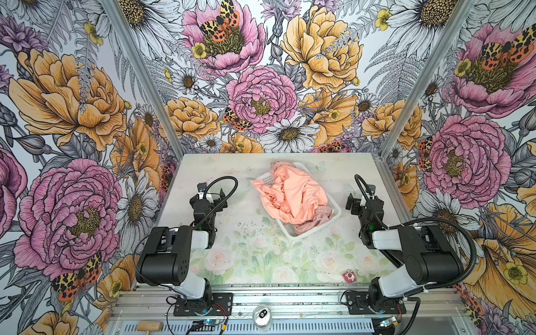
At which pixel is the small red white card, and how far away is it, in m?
(349, 276), 0.764 m
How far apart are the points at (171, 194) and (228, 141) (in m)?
0.413
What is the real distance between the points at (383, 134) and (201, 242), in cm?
107.7
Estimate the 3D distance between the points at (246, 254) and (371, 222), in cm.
49.7
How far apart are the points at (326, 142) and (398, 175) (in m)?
0.422
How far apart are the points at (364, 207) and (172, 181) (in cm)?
97.9
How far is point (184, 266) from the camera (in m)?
0.482
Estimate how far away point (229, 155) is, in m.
1.240
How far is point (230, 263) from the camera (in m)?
0.850
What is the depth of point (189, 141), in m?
1.208
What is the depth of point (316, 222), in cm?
83.2
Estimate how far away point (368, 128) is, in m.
1.148
